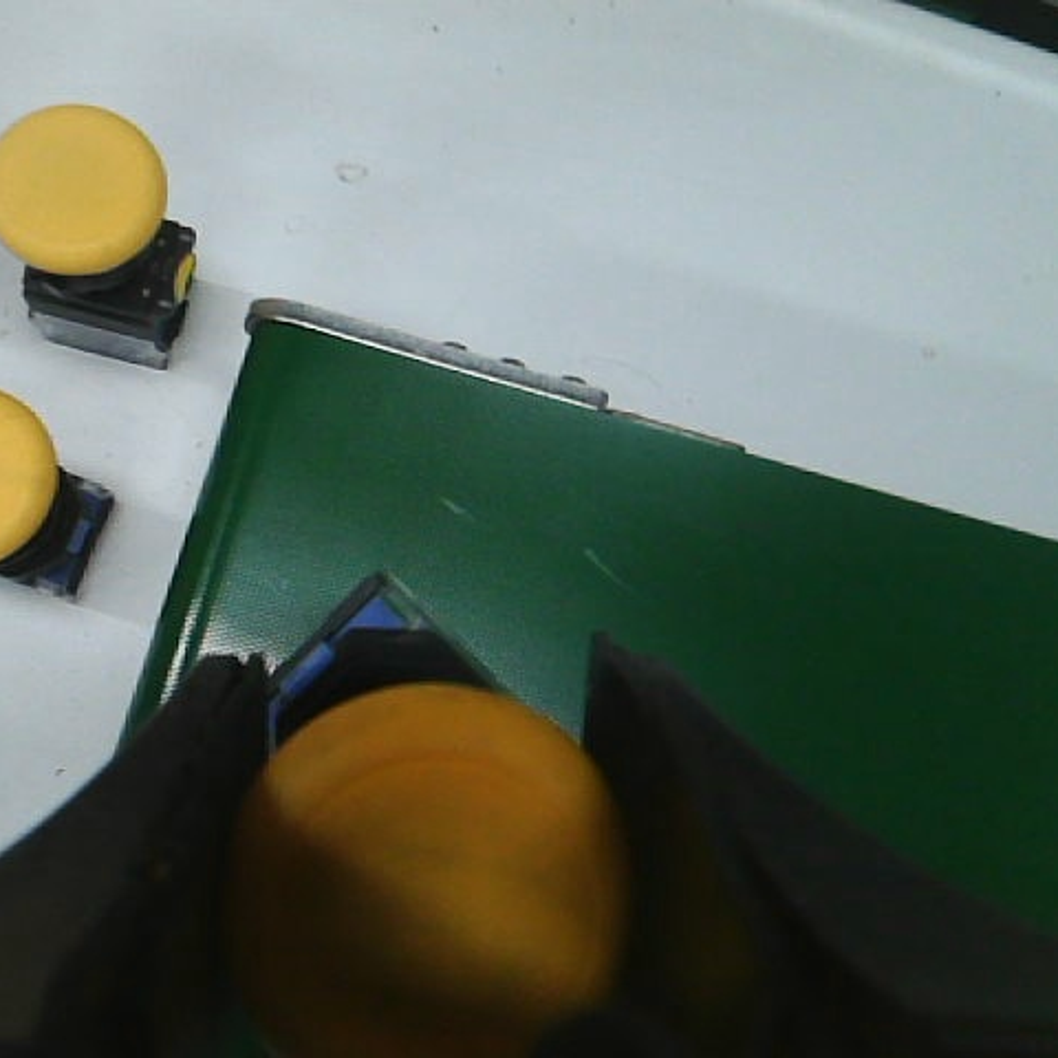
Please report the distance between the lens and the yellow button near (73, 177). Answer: 22.9 cm.
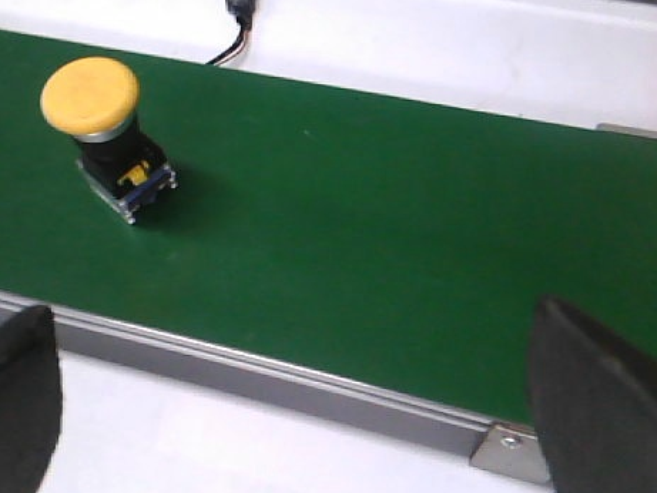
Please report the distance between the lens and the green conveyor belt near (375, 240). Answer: 31.4 cm.
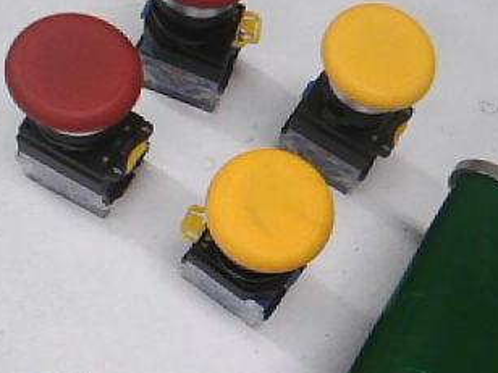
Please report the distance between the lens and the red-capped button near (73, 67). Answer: 22.9 cm.
